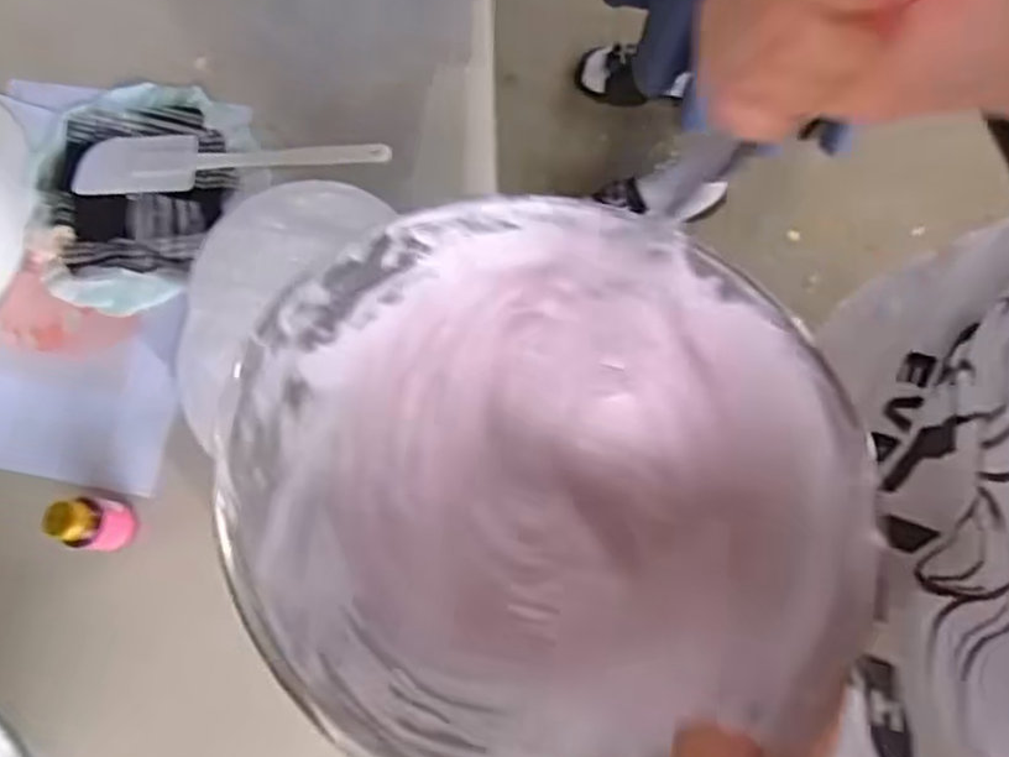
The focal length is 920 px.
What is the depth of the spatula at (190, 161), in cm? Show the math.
Opposite edges: (78, 163), (390, 161)
Actual span: about 23.4 cm
Span in the image = sqrt((390 - 78)^2 + (163 - 161)^2) = 312 px
Depth = focal length * actual span / span in the image = 920 * 23.4 / 312 = 69.0 cm
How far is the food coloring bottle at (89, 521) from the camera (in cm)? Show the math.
Opposite edges: (43, 517), (137, 529)
Actual span: about 6.0 cm
Span in the image = sqrt((137 - 43)^2 + (529 - 517)^2) = 95 px
Depth = focal length * actual span / span in the image = 920 * 6.0 / 95 = 58.1 cm
